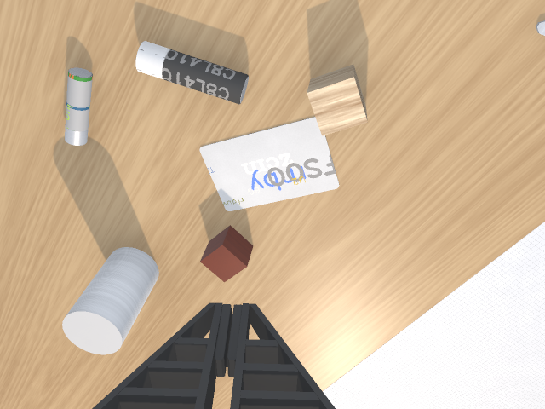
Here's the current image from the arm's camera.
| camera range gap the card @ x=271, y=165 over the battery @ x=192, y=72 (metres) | 0.044 |
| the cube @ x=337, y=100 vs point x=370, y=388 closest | cube @ x=337, y=100 |
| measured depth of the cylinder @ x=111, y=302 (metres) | 0.312 |
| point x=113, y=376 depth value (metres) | 0.459 |
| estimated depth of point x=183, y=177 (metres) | 0.318 |
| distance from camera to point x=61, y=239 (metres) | 0.367 |
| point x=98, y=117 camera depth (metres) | 0.302 |
